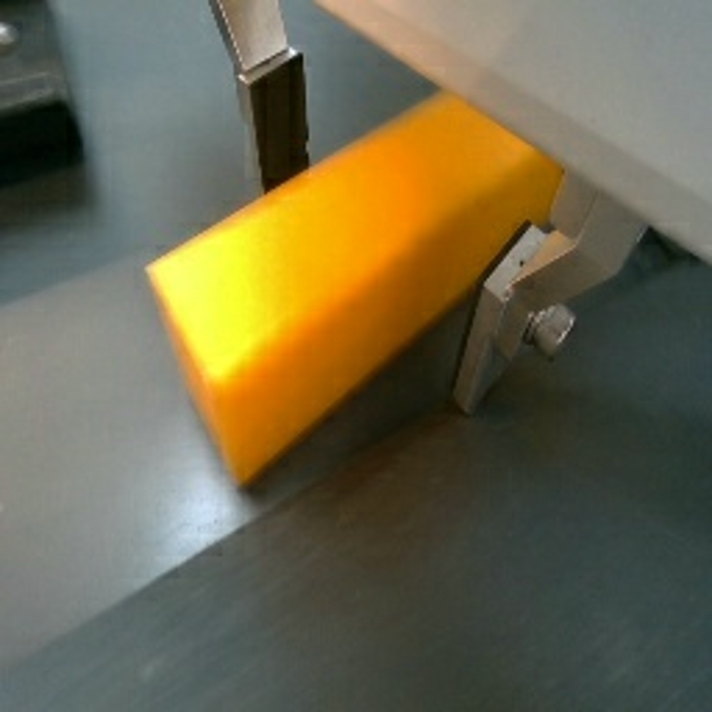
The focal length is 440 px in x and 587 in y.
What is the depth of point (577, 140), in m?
0.065
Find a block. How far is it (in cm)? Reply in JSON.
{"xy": [279, 310], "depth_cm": 10.1}
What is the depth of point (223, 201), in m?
0.177
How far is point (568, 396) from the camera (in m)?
0.127
